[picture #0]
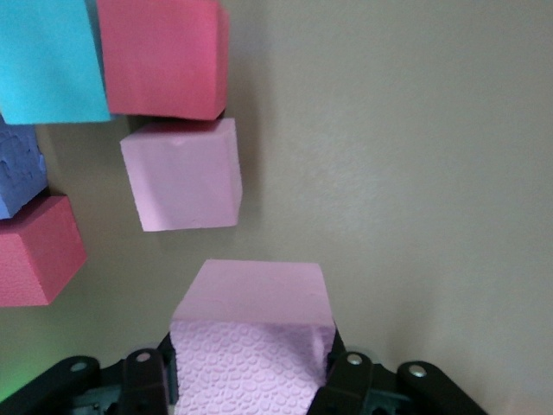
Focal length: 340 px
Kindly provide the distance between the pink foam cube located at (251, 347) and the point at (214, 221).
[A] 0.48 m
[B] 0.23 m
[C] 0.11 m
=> C
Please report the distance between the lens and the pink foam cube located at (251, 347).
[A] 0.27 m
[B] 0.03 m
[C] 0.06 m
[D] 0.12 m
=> D
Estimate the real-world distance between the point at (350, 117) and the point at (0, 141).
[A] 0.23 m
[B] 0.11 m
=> A
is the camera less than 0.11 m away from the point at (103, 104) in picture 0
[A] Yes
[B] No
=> B
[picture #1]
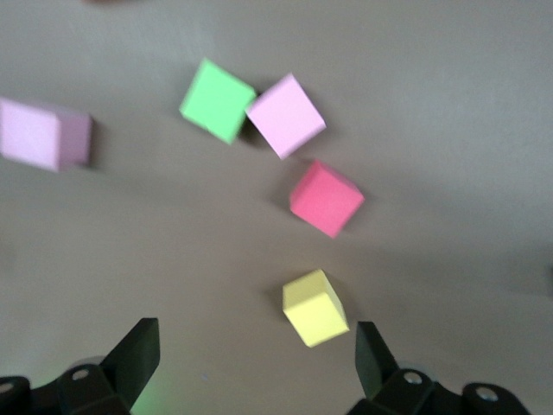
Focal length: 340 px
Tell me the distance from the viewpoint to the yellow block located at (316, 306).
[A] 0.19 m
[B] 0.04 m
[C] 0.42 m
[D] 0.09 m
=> C
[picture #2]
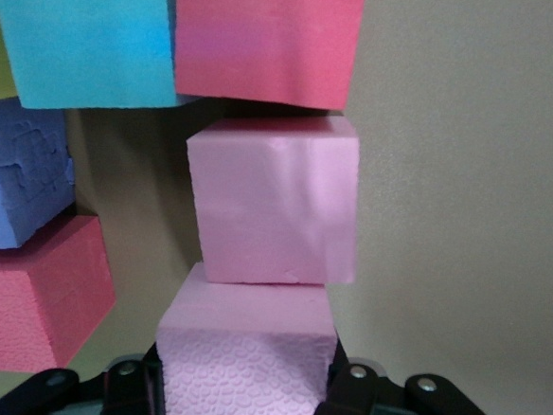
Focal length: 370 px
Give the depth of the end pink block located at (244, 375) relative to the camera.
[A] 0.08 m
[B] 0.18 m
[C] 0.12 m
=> C
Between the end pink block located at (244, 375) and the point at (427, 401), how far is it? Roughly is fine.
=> 0.06 m.
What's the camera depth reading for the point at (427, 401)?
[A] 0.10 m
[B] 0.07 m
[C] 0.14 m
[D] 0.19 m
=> A
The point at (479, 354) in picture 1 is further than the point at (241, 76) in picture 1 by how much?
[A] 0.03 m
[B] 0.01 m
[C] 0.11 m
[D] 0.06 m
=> C
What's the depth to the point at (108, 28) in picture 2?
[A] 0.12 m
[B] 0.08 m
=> A
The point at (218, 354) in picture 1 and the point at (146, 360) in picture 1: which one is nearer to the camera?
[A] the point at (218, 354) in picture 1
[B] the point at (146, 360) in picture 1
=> B
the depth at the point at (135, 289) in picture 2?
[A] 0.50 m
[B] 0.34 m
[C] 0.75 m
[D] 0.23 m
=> D
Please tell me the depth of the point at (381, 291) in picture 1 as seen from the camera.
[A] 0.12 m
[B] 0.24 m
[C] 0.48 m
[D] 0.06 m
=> C
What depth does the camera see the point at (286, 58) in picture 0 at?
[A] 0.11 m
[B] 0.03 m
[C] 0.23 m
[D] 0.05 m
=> C
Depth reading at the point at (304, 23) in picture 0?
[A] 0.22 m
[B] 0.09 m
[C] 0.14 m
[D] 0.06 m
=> A
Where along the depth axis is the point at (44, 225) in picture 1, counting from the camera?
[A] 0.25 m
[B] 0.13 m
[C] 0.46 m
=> C
